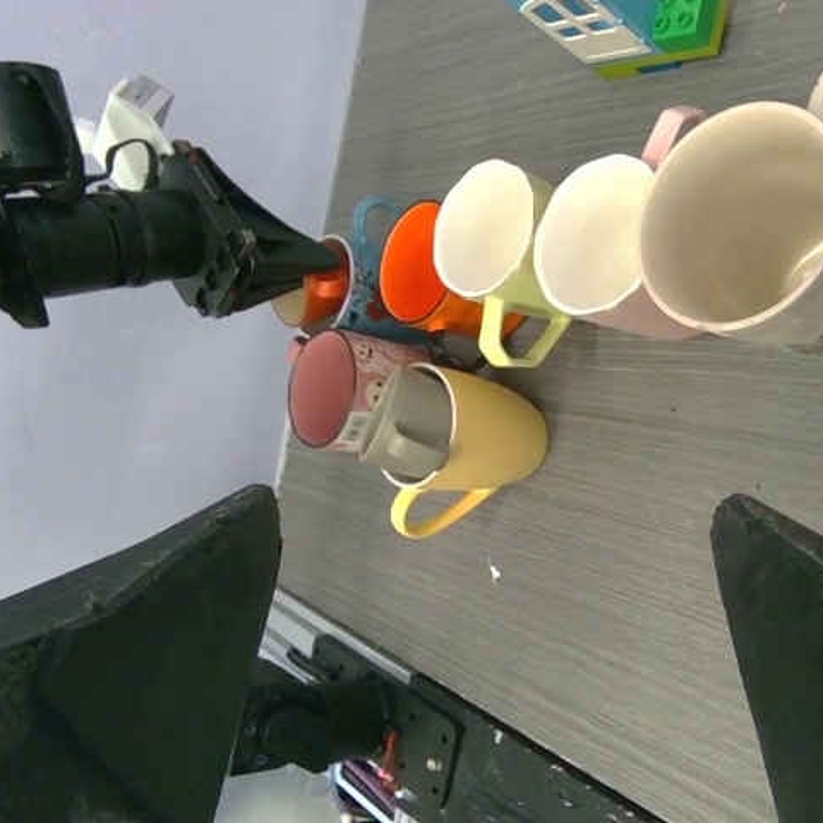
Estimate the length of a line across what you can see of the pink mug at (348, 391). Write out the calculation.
Physical span ~ 8.2 cm
Edges: (334, 449), (363, 335)
Apparent span = sqrt((363 - 334)**2 + (449 - 335)**2) = 118 px
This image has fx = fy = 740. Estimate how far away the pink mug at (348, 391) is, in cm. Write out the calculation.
Depth = focal length * physical span / apparent span = 740 * 8.2 / 118 = 51.4 cm
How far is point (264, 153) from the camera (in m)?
0.793
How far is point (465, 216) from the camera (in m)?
0.450
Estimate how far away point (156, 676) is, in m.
0.097
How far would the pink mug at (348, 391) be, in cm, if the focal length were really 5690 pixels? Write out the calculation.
Depth = focal length * physical span / apparent span = 5690 * 8.2 / 118 = 395.4 cm
